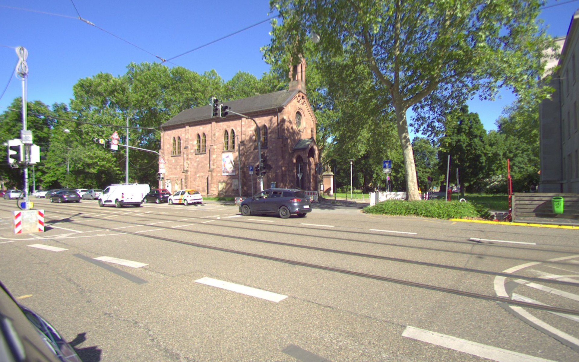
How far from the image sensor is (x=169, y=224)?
1420 cm

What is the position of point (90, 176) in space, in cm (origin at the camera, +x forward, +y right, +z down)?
(6072, -3917, -79)

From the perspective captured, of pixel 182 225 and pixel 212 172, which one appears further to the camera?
pixel 212 172

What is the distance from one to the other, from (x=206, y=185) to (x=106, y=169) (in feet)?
79.7

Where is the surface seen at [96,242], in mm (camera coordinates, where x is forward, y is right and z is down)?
(9017, -5642, 1827)

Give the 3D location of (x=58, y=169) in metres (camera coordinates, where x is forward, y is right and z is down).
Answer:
(74.40, -55.93, -2.50)

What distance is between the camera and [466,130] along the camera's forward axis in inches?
1727

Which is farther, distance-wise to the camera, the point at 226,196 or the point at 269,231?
the point at 226,196

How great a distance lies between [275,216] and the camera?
14.9 meters

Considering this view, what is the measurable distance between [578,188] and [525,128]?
43.8m

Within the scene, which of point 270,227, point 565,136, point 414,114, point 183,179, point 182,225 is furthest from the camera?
point 183,179

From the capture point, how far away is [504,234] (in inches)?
410

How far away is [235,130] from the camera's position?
3466 centimetres

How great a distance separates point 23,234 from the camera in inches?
387

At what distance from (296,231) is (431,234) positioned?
15.4 ft

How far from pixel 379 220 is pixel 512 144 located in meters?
53.9

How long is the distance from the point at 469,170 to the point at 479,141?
16.5ft

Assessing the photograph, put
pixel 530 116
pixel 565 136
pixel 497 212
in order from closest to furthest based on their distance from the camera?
1. pixel 497 212
2. pixel 565 136
3. pixel 530 116

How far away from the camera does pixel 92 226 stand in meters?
13.9

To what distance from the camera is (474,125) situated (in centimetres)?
4406

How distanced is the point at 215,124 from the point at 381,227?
27842 millimetres

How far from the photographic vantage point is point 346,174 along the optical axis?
69.2m

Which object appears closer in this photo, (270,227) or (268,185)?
(270,227)
